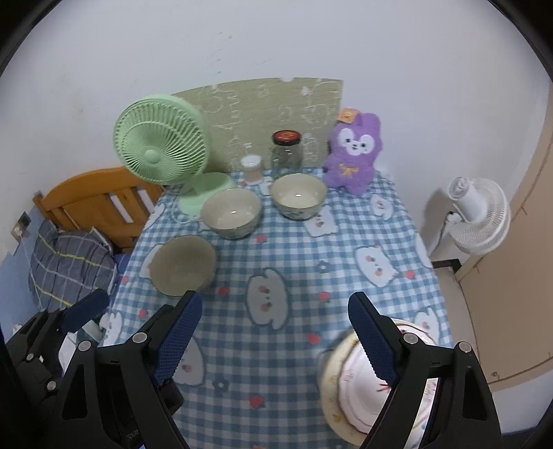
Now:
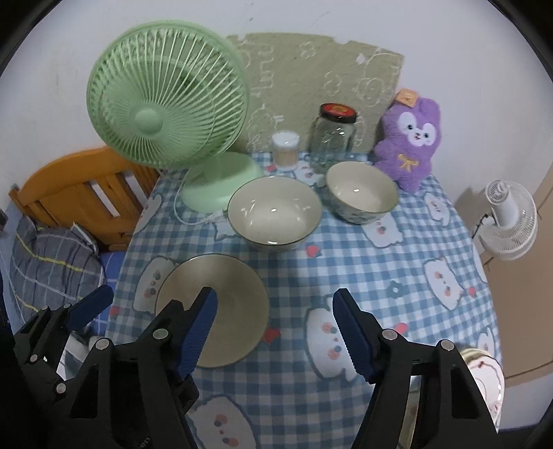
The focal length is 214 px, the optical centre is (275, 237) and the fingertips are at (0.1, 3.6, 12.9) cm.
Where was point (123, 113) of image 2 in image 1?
[137, 151]
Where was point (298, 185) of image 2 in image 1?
[248, 194]
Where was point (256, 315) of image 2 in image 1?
[214, 278]
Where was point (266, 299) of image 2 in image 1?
[223, 268]
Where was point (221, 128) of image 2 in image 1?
[194, 159]
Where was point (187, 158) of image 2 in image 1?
[175, 179]
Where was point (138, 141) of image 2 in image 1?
[146, 168]
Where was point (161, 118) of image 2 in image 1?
[158, 155]
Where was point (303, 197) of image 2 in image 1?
[252, 202]
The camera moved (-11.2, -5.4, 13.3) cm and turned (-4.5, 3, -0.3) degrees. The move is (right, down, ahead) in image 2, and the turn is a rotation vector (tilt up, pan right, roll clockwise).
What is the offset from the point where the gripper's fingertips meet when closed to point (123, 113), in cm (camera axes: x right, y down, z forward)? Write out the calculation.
Same point in image 1: (137, 151)
Lens distortion: too large to triangulate
Depth by eye ≈ 15.7 cm
Right of the camera ≈ -16.3 cm
Down from the camera ≈ -13.4 cm
Offset = (right, down, depth) - fingertips = (-16.3, -13.4, 15.7) - (0.1, 3.6, 12.9) = (-16.4, -17.0, 2.8) cm
Between the fingers? no
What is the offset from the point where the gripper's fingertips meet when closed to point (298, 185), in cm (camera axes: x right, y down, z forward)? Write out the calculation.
Same point in image 1: (248, 194)
Lens distortion: small
With the camera's turn undone = (248, 194) rotated by (4.5, -3, 0.3) degrees = (236, 176)
Parallax in x = 236 - 298 = -62 px
Pixels from centre = 236 - 275 = -39 px
Depth = (focal length * move right - pixels from centre * move ahead) / parallax = (214 * (-11.2) - (-39) * 13.3) / (-62) = (-2396.8 - (-518.7)) / (-62) = -1878.1 / (-62) = 30.3 cm
Right of the camera = (x - centre x) * depth / focal length = (298 - 275) * 30.3 / 214 = 3.3 cm
Down from the camera = (y - centre y) * depth / focal length = (185 - 237) * 30.3 / 214 = -7.4 cm
Offset = (right, down, depth) - fingertips = (3.3, -7.4, 30.3) - (0.1, 3.6, 12.9) = (3.2, -11.0, 17.4) cm
Between the fingers? no
